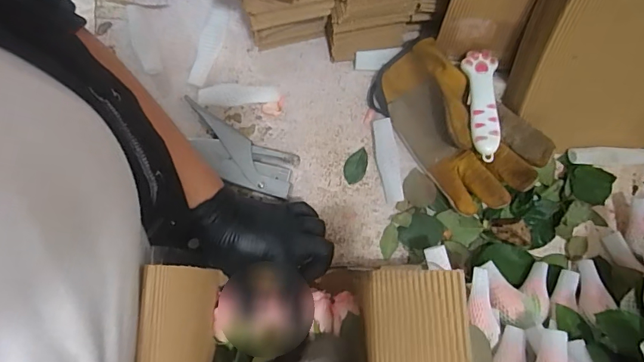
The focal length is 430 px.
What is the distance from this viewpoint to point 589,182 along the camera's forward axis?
1.523 feet

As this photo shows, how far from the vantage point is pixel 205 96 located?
477 mm

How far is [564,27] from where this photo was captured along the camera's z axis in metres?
0.373

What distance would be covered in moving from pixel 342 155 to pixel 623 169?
303 millimetres

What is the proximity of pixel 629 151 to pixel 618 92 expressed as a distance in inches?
2.98

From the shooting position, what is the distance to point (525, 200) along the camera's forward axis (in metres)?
0.457

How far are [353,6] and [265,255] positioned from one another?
0.836 feet

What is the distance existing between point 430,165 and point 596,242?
19.3cm

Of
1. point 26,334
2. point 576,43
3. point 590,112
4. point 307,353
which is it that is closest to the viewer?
point 26,334

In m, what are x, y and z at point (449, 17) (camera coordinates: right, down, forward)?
(0.127, -0.162, 0.431)

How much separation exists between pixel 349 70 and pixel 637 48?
27.7 centimetres

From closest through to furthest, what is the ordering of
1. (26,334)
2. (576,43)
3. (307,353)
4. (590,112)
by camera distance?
(26,334)
(307,353)
(576,43)
(590,112)

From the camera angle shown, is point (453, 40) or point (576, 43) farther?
point (453, 40)

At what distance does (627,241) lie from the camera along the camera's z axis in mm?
448

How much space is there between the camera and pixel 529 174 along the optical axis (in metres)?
0.410

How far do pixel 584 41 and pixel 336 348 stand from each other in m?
0.346

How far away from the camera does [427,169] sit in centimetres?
46.7

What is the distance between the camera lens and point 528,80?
1.392 ft

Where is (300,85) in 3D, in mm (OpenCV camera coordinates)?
(-25, -108, 492)

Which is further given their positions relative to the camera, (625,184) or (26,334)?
(625,184)

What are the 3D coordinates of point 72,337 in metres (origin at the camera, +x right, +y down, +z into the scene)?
(-0.098, 0.062, 0.171)

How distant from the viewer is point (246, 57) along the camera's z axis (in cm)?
49.9

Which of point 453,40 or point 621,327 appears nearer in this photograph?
point 621,327
